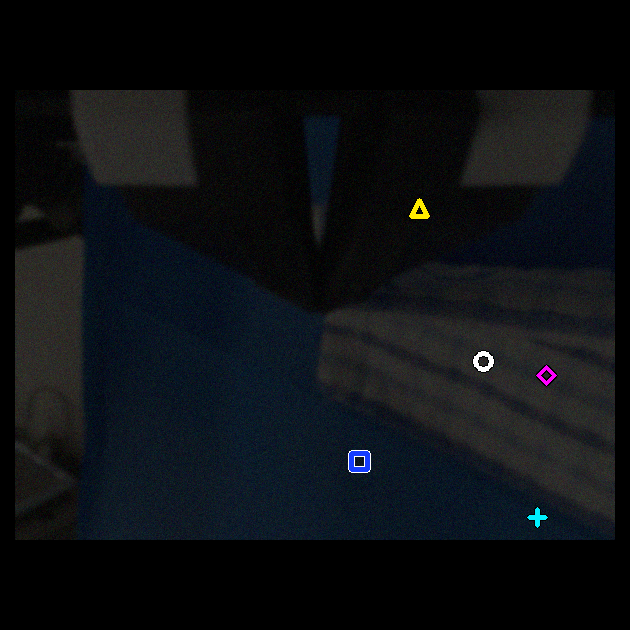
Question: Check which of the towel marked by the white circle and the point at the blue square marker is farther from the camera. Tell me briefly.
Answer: I'd go with the point at the blue square marker.

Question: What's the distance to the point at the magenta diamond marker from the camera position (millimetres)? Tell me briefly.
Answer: 216mm or so.

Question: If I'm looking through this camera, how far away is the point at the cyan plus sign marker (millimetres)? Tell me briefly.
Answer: The depth is 240mm.

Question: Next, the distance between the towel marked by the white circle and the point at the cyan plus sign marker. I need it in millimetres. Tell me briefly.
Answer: About 70mm apart.

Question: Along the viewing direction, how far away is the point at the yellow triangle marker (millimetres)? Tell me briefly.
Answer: It's 90mm away.

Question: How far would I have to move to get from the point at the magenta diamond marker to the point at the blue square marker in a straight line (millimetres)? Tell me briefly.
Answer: roughly 105mm

